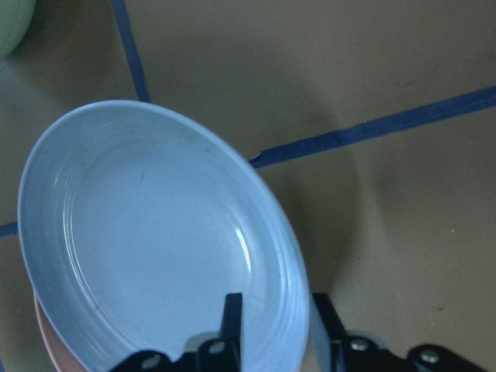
What's the remaining forward stroke to the white plate @ (147, 221) in mm? Roughly is fine. Say it as you would aloud. Answer: seventy-four millimetres
Do we move right or left to line up with the white plate @ (147, 221)? Answer: left
Based on the wrist camera, what up or down move of the end effector aligns it with the white plate @ (147, 221) in mm? Roughly is fine. Say it as you would aloud. Answer: up twenty-nine millimetres
